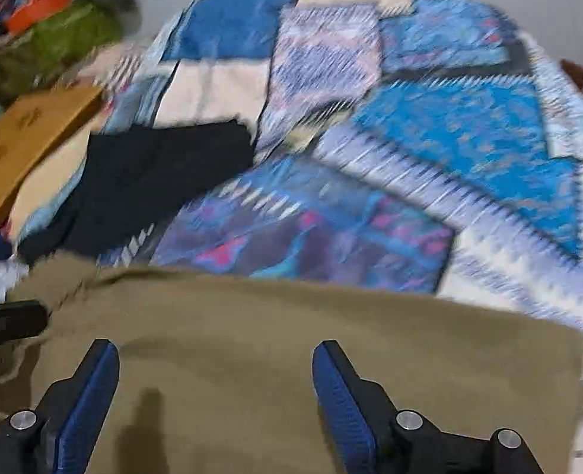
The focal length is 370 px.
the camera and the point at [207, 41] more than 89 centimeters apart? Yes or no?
No.
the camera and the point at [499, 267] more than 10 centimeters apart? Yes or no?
Yes.
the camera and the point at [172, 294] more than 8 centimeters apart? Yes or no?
Yes.
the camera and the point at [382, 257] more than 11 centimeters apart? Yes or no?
Yes.
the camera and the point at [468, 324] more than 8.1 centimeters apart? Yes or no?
Yes.
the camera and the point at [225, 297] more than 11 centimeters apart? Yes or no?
Yes.
